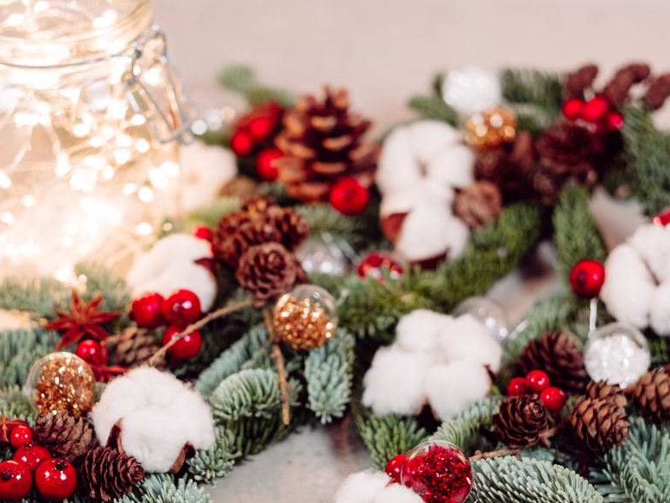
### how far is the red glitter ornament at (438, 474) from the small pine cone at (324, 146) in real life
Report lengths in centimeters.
That's roughly 23.3 centimeters.

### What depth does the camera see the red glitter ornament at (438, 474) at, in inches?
Somewhere near 20.4 inches.

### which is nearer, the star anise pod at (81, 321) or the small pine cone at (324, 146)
The star anise pod is nearer.

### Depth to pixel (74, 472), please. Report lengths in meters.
0.535 meters, roughly.

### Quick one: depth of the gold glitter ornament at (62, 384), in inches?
The camera is 22.1 inches from the gold glitter ornament at (62, 384).

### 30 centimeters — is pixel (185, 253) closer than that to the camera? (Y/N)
N

